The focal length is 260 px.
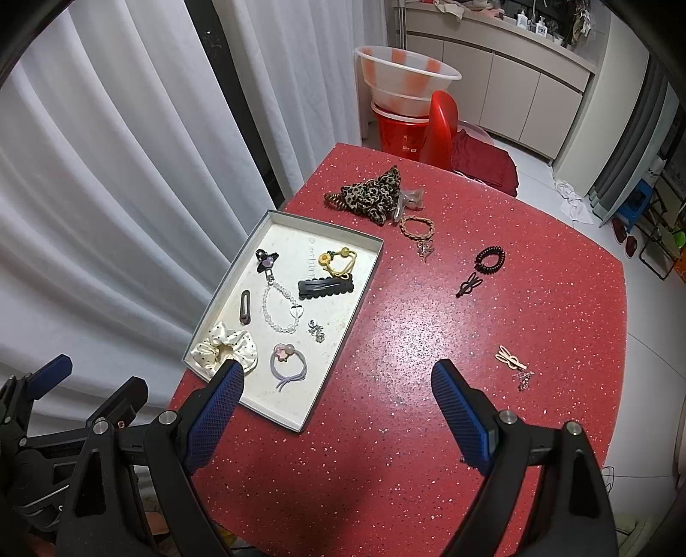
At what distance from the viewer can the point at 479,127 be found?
126.2cm

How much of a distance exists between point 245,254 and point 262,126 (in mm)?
407

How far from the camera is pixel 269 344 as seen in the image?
1.213 feet

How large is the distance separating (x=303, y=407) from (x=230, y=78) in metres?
0.723

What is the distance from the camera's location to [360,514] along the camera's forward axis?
26.0 centimetres

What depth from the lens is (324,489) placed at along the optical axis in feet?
0.924

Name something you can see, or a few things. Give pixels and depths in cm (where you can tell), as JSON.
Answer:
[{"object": "lilac hair tie", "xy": [283, 351]}, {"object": "black bunny clip", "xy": [468, 284], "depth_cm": 36.9}, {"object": "brown clip", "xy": [245, 306], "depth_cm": 39.7}, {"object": "pink clip", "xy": [510, 360], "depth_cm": 31.3}, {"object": "white tray", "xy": [279, 401], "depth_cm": 33.7}, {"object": "braided bracelet", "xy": [416, 219]}]

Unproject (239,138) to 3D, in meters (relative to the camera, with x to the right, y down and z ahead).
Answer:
(-0.201, -0.330, 0.468)

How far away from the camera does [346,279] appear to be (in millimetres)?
388

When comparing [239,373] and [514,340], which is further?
[514,340]

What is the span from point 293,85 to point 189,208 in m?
0.421

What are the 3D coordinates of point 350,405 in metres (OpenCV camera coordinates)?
(0.021, 0.148, 0.327)

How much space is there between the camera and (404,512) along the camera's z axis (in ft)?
0.830

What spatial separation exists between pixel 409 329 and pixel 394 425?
13.4cm

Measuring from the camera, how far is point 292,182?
0.753 m

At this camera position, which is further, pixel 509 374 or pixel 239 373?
pixel 509 374

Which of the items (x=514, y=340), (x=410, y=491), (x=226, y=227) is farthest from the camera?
(x=226, y=227)

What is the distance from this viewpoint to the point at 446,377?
0.331 feet
